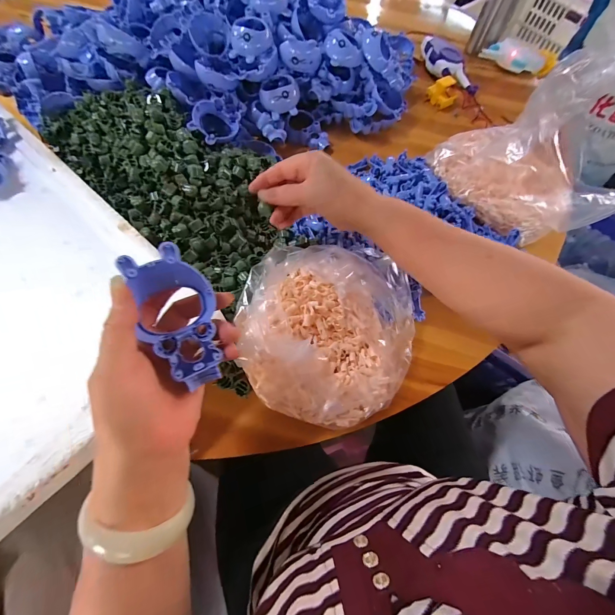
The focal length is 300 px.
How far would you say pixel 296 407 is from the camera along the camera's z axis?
1.024 ft

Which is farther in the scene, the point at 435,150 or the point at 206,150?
the point at 435,150

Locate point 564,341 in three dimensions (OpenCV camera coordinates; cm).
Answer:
(20.9, 2.8, 24.2)

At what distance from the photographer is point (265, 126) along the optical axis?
0.443m

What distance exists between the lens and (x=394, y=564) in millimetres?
213

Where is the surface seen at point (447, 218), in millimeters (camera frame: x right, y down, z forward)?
(189, -120, 402)

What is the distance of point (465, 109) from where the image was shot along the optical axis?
0.539 meters

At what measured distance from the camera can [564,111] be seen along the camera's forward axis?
14.66 inches

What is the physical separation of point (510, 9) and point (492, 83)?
0.117 m

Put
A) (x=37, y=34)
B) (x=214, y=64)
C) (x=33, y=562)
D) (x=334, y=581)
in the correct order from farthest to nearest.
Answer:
(x=37, y=34) > (x=214, y=64) > (x=33, y=562) > (x=334, y=581)

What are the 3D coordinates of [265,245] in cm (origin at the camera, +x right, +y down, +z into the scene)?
(-5.7, -8.4, 40.2)

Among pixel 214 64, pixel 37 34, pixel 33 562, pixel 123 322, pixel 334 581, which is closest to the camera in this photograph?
pixel 123 322

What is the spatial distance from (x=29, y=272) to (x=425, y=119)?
2.140ft

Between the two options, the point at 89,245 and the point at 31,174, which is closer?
the point at 89,245

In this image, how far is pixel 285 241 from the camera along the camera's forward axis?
39.6 centimetres

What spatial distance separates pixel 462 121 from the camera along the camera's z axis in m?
0.546

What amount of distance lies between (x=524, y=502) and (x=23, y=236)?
1.777ft

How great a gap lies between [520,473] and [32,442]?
0.688 m

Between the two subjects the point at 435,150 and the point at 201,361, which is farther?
the point at 435,150

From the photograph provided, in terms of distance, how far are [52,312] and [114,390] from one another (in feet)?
0.722

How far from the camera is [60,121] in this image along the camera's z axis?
0.426 m

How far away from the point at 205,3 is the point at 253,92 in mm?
125

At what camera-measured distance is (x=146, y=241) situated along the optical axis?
1.068 feet
